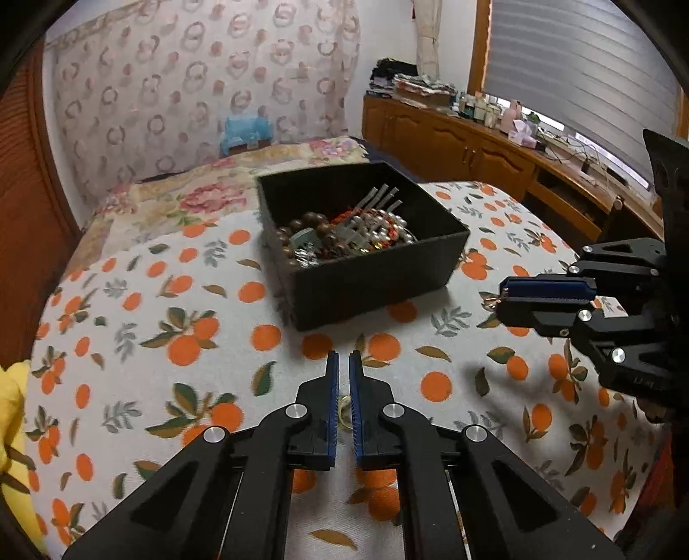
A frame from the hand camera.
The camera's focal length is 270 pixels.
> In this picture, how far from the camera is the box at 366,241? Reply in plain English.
0.203 m or so.
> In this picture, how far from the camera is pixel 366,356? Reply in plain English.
0.166 m or so.
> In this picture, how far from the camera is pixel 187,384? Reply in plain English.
0.140 m or so.
